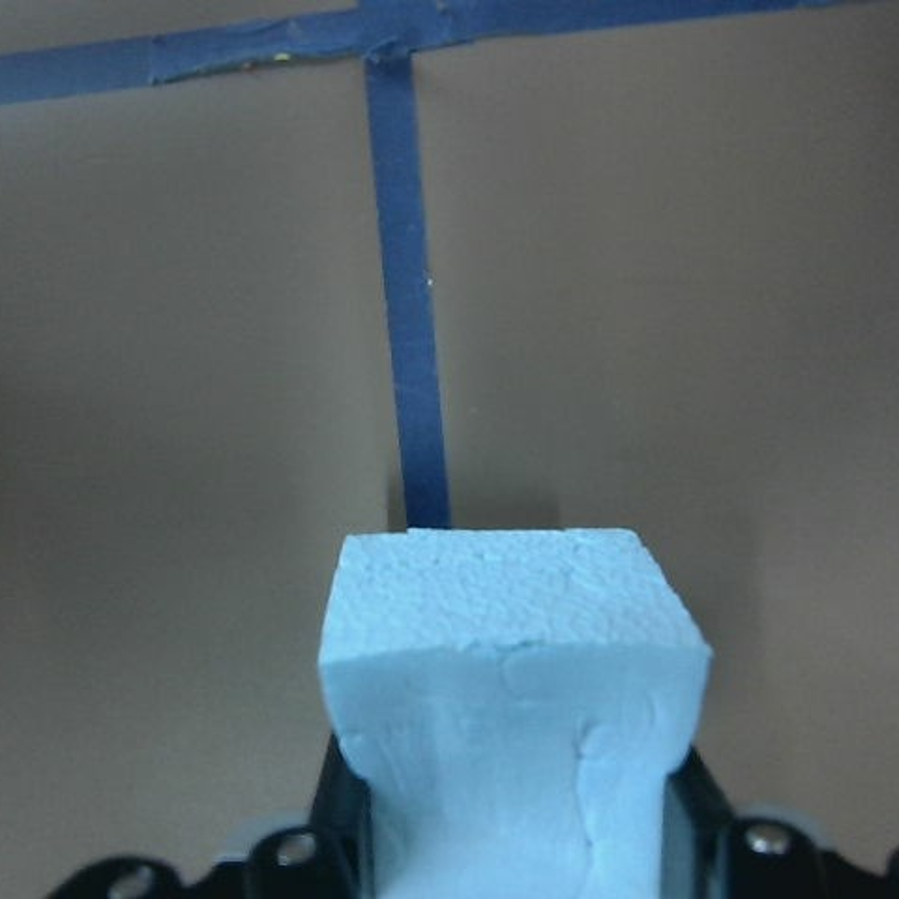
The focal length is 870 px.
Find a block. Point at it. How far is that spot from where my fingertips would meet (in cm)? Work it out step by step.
Where the fingertips would meet: pixel (504, 763), depth ≈ 16.0 cm
Block: pixel (514, 675), depth ≈ 12.5 cm
Ahead = object depth − fingertip depth = 12.5 − 16.0 = -3.5 cm
Right of the fingertips ≈ -0.1 cm
Down from the fingertips ≈ -2.5 cm
Straight-line distance = √(ahead² + right² + down²) = √((-3.5)² + (-0.1)² + (-2.5)²) = 4.3 cm
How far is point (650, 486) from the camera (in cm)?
19.1
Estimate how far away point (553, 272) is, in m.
0.184
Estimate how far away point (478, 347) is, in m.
0.188
